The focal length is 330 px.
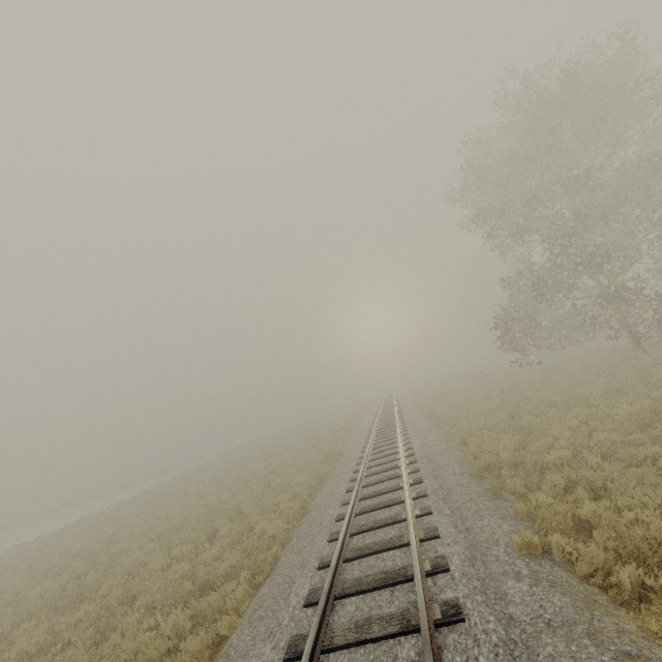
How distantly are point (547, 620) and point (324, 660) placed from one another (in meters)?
2.83

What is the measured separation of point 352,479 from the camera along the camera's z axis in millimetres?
11961

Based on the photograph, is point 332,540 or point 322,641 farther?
point 332,540

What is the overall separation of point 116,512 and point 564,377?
1271 inches

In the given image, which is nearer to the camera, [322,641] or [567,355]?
[322,641]

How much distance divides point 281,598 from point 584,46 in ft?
98.3

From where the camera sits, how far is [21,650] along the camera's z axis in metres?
7.86

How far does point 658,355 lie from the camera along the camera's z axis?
17.8m

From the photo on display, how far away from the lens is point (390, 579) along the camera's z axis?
541 cm

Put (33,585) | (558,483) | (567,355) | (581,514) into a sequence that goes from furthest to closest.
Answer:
1. (567,355)
2. (33,585)
3. (558,483)
4. (581,514)

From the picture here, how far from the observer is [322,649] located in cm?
442

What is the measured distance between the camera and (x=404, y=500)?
8.48m

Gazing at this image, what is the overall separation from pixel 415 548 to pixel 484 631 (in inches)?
72.9

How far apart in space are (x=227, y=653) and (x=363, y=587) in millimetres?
2413

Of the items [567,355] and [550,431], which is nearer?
[550,431]

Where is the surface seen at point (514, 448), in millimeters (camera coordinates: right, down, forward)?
(5712, 3652, 10297)

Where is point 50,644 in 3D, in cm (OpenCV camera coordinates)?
(-682, 762, 804)

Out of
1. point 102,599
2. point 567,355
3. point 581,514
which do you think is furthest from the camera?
point 567,355

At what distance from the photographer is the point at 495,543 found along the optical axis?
5793mm
